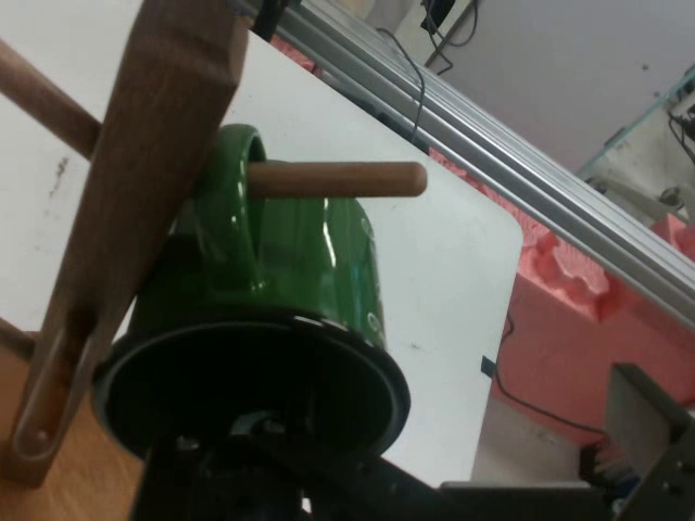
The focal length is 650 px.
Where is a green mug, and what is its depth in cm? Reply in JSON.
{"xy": [256, 320], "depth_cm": 16.8}
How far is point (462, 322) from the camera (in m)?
0.602
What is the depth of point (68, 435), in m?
0.383
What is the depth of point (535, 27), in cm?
101.4
